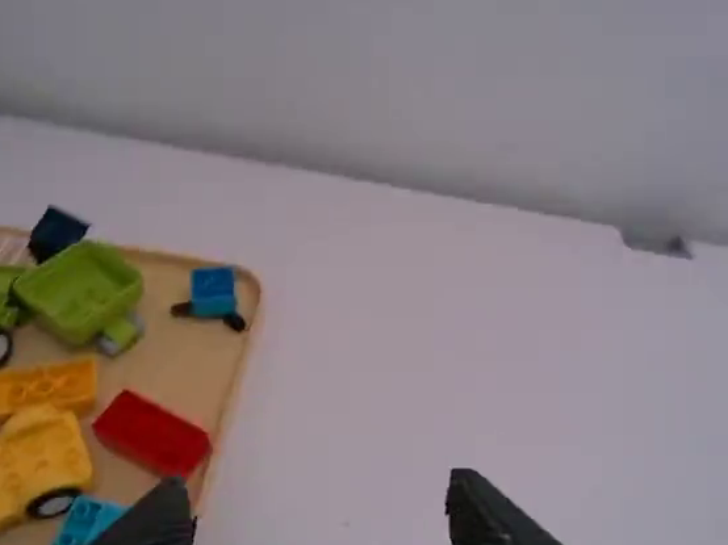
Question: From this vantage point, how far off is the wooden tray at pixel (x=179, y=357)?
a. 8.9 cm b. 18.2 cm c. 37.1 cm
Answer: c

Question: Is 10 cm more than the distance from the fingertips to the long red brick at pixel (x=153, y=434)?
a. No b. Yes
Answer: a

Question: does the gripper need to shift left to line up with the wooden tray at pixel (x=179, y=357)
a. Yes b. No
Answer: a

